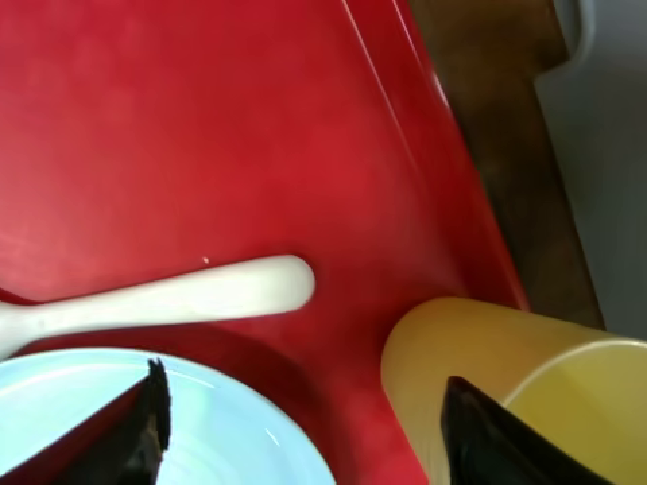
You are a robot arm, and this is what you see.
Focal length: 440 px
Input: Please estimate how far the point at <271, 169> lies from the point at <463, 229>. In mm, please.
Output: Somewhere around 81 millimetres.
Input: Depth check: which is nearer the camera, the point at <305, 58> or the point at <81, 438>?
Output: The point at <81, 438>, it seems.
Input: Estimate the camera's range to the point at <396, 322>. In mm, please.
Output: Around 186 millimetres.
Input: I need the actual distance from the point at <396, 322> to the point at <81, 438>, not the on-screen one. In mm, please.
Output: Best guess: 139 millimetres.
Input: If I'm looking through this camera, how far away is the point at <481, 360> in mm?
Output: It's roughly 112 millimetres from the lens.
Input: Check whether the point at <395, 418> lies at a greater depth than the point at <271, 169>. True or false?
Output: true
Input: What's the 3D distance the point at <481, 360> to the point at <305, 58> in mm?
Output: roughly 121 millimetres
